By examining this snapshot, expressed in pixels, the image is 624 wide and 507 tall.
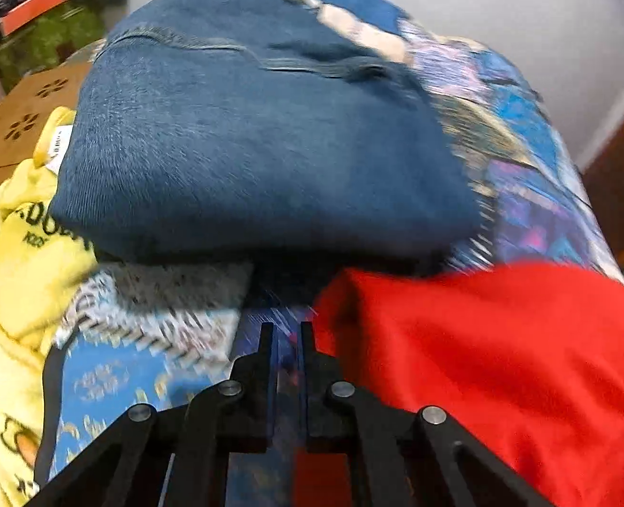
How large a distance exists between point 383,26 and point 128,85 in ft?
1.58

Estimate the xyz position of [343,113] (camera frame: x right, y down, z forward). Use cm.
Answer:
(1.7, -7.2, 14.0)

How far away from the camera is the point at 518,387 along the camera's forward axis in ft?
0.35

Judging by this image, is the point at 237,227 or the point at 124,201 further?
the point at 237,227

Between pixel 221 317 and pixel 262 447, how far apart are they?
0.436 ft

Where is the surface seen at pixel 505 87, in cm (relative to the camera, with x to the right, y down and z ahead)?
(35.5, -29.7, 37.9)

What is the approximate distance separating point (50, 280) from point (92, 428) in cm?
10.1

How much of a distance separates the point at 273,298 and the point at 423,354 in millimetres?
113

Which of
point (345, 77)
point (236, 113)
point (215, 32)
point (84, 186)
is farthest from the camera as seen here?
point (345, 77)

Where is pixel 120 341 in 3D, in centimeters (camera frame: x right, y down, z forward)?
(-12.0, 5.6, 15.0)

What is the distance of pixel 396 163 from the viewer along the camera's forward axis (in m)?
0.14

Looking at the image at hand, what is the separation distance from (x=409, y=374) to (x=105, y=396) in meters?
0.17

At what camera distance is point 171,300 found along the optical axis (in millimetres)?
183

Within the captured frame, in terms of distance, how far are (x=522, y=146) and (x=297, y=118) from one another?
30.4 cm

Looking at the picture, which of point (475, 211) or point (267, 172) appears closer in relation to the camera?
point (267, 172)

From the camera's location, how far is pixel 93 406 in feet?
0.40

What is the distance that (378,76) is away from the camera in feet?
0.55

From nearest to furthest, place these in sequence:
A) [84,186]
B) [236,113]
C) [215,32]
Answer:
[84,186] → [236,113] → [215,32]

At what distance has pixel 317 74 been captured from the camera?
0.16 meters

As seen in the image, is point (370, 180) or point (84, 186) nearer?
point (84, 186)

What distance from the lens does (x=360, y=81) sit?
16.8cm

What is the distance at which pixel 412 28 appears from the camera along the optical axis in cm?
43.8

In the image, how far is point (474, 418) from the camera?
104 mm
